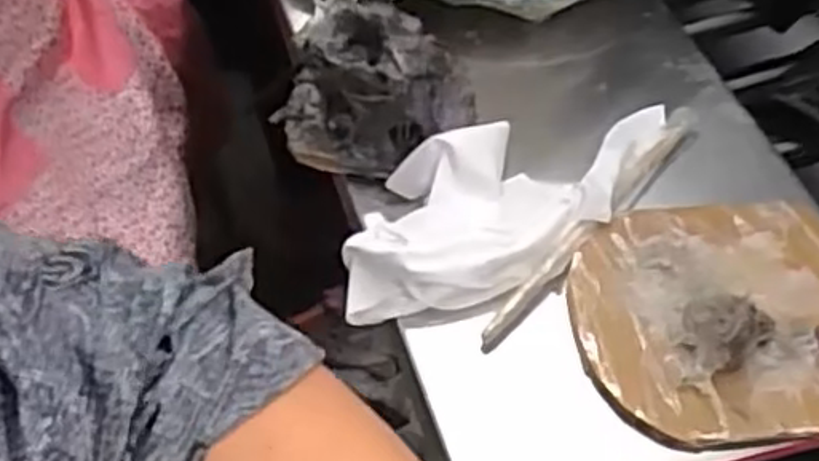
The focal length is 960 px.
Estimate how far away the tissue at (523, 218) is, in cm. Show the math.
Edges: (349, 322), (663, 107)
Real size: about 20.3 cm
Apparent size = sqrt((663 - 349)^2 + (322 - 107)^2) = 381 px
Distance = focal length * real size / apparent size = 960 * 20.3 / 381 = 51.1 cm
